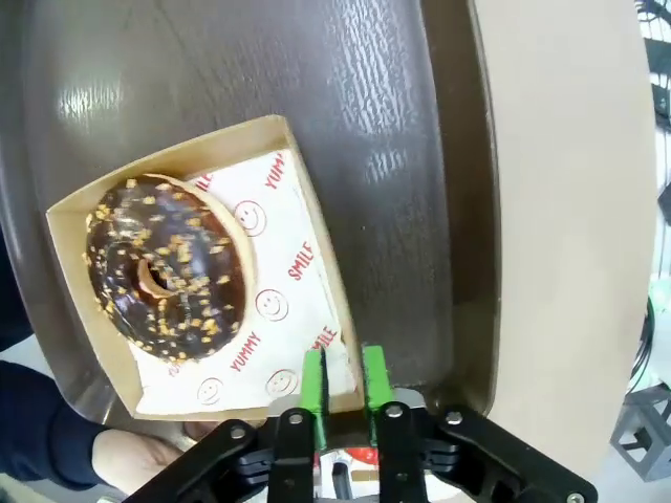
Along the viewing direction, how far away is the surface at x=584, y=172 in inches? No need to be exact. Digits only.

14

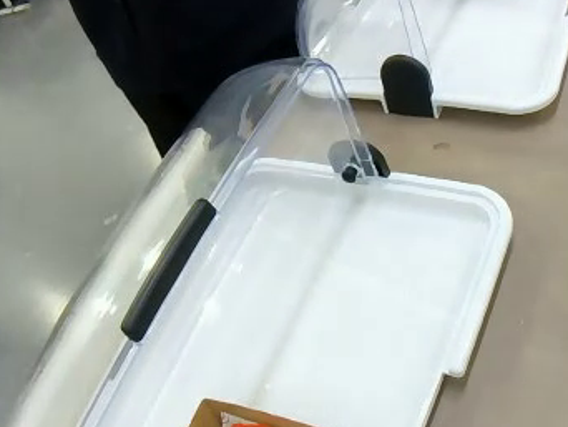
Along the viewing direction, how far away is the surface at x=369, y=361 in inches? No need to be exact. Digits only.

19

